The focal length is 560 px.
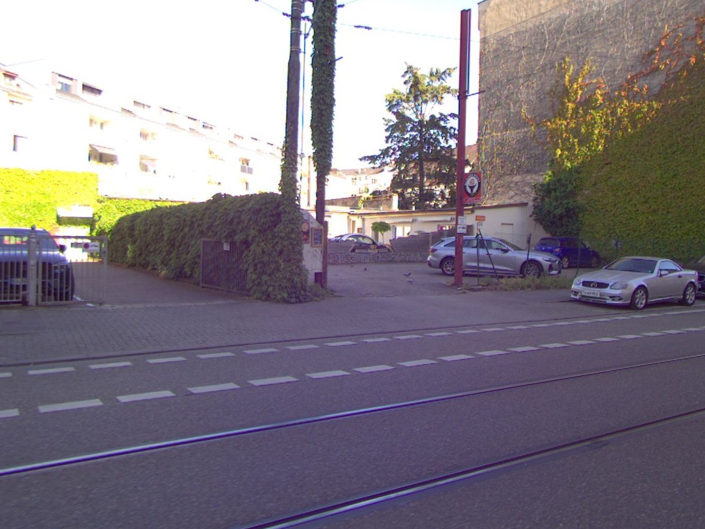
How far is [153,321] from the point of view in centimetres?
956

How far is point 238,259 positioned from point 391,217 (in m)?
24.5

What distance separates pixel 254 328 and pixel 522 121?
28.9 m

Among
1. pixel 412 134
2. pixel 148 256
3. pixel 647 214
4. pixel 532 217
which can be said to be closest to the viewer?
pixel 148 256

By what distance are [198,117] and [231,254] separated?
200 feet

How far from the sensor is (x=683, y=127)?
26.6 meters

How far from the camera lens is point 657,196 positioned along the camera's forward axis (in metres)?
27.6

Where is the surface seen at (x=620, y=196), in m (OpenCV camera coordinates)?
(13.54, -3.35, 29.16)

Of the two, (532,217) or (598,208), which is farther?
(532,217)

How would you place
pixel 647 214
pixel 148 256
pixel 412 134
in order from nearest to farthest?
pixel 148 256 → pixel 647 214 → pixel 412 134

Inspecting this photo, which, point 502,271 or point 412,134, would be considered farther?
point 412,134

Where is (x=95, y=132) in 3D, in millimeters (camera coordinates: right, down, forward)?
(-25650, -12604, 53830)

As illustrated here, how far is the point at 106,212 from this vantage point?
31.0 metres

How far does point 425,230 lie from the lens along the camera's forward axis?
30.2 meters

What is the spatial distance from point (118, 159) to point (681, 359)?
5840 centimetres

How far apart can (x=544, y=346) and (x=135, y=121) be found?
2326 inches

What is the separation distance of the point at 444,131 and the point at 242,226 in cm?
4151

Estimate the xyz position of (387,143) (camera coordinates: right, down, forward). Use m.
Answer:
(3.42, -11.66, 56.11)

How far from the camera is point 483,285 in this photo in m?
17.0

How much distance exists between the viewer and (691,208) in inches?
1037

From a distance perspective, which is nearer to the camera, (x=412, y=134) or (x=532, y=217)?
(x=532, y=217)

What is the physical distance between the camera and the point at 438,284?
54.6 feet

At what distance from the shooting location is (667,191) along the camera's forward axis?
2729 centimetres
